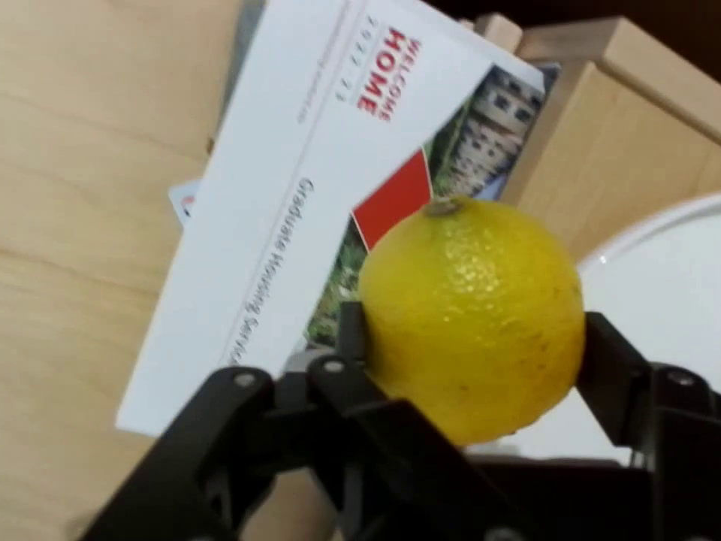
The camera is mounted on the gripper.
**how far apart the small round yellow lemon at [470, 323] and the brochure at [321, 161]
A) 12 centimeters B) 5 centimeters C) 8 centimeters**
A) 12 centimeters

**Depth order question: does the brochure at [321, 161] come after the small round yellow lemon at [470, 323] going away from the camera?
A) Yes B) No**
A) Yes

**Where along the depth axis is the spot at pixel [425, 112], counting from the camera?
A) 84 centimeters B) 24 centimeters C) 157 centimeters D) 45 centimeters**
B) 24 centimeters

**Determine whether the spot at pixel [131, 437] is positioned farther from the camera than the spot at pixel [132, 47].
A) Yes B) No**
A) Yes

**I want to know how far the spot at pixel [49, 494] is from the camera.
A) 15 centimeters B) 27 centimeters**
B) 27 centimeters

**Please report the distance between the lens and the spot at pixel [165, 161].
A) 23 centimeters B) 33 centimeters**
A) 23 centimeters

